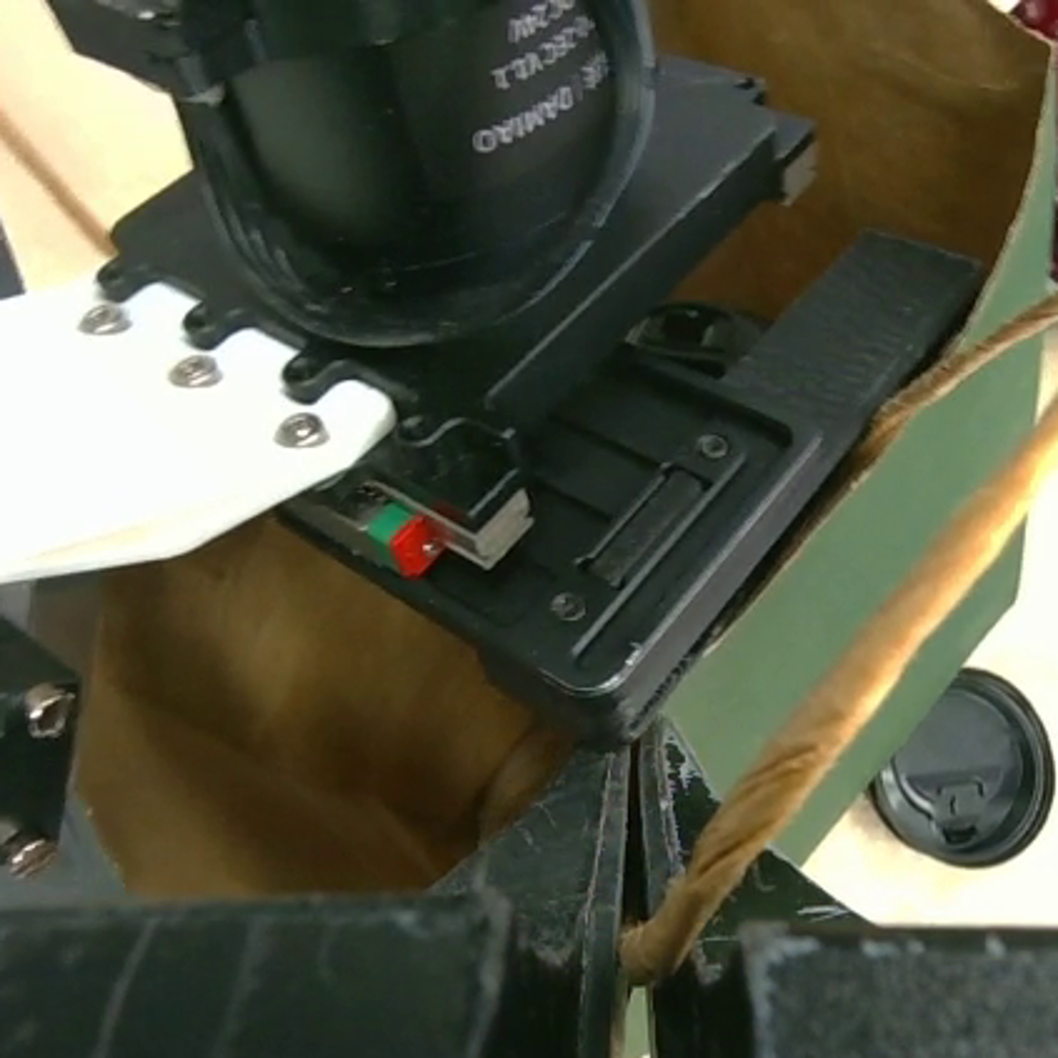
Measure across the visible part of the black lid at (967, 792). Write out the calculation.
True size ≈ 8.8 cm
Opposite edges: (920, 851), (1033, 711)
Apparent size = √((1033 − 920)² + (851 − 711)²) = 180 px
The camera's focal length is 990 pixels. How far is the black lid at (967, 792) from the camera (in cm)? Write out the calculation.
Distance from the camera = focal length × true size ÷ apparent size = 990 × 8.8 ÷ 180 = 48.4 cm
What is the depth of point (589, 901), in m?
0.078
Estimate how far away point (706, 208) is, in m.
0.135
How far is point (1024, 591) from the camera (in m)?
0.509
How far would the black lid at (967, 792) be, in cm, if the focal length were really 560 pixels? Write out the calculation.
Distance from the camera = focal length × true size ÷ apparent size = 560 × 8.8 ÷ 180 = 27.4 cm
